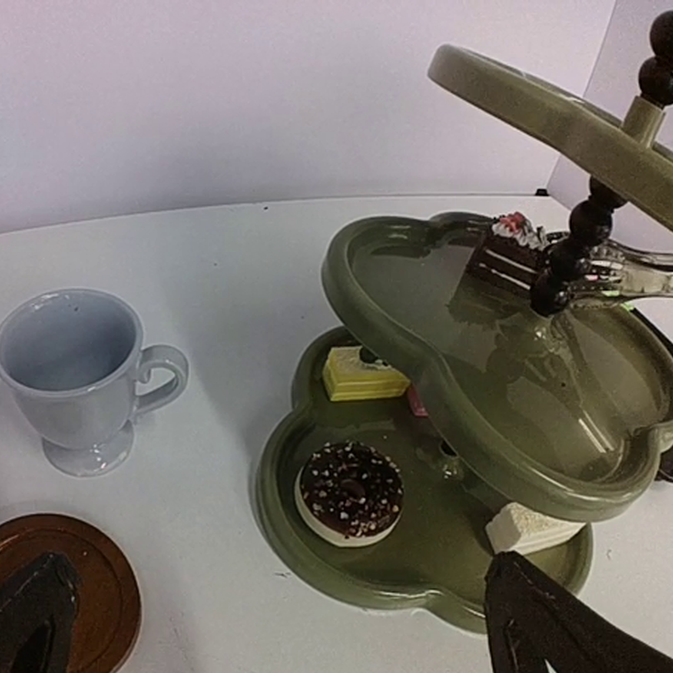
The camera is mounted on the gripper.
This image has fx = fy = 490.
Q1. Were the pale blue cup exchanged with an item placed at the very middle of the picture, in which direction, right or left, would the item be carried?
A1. left

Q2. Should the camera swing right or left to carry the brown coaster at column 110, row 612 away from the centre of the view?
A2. right

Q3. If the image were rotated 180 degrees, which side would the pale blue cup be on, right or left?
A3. right

